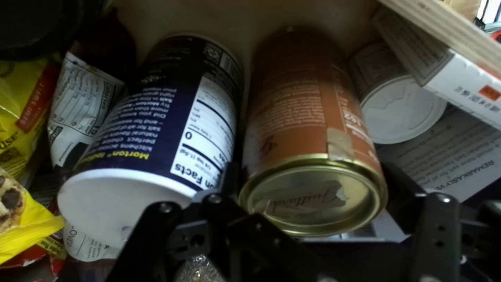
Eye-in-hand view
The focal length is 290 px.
[INFO] the brown container at [301, 105] width: 6.9 centimeters
[INFO] point-to-point distance the yellow bag at [24, 101]–the brown container at [301, 105]: 15.1 centimeters
[INFO] estimated depth of the brown container at [301, 105]: 15.0 centimeters
